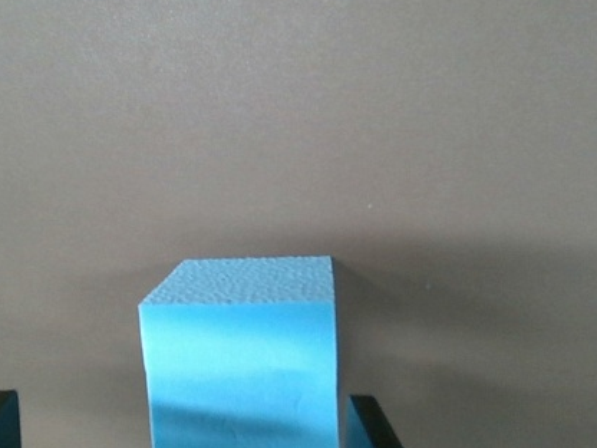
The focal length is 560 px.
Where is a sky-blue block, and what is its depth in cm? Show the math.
Location: (238, 332)
Edge pixels: (147, 380), (336, 374)
Apparent size = √((336 - 147)² + (380 - 374)²) = 189 px
Physical size ≈ 5.4 cm
Depth = focal length · physical size / apparent size = 560 · 5.4 / 189 = 16.0 cm
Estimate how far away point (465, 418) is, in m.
0.215
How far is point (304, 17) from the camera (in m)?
0.206
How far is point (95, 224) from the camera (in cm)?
22.9
